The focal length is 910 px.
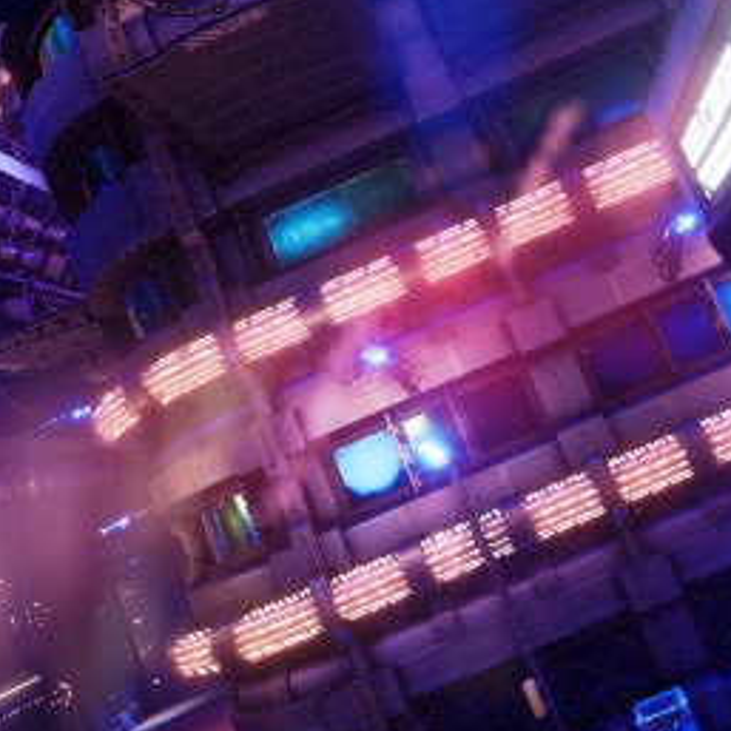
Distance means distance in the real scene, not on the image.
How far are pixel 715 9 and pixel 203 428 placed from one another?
47.8 ft

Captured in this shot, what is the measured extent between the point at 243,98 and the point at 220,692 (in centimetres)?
3829

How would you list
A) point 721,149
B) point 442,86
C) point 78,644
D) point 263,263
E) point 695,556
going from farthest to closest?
point 78,644, point 263,263, point 442,86, point 695,556, point 721,149

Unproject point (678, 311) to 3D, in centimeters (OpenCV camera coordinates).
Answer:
(576, -104, 1617)

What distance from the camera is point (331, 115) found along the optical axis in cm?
1665

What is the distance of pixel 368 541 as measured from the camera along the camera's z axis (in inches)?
643

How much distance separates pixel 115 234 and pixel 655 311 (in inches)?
407

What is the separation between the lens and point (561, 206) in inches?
597

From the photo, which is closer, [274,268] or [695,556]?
[695,556]

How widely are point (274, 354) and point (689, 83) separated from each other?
1233cm

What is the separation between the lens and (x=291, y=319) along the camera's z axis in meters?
16.0

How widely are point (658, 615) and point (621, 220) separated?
22.4 ft

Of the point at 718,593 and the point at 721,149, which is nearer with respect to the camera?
the point at 721,149

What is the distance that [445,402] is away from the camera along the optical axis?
16817 millimetres

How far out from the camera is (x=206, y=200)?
17182mm

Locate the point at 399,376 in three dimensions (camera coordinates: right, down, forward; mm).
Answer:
(630, 119, 15259)

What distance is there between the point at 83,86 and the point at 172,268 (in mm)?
4066

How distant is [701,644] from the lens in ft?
50.9

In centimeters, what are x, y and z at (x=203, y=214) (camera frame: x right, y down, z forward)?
(-296, -290, 1717)

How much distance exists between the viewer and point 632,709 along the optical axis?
1430 centimetres

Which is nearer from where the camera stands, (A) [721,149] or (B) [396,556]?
(A) [721,149]

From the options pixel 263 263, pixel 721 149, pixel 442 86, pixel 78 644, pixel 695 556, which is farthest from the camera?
pixel 78 644

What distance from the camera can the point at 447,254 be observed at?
15.5m
